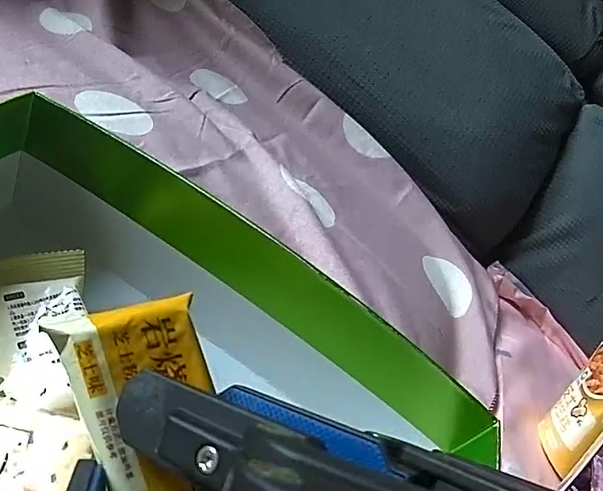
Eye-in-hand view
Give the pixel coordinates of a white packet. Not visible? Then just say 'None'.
(5, 327)

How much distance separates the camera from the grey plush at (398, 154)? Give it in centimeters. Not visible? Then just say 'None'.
None

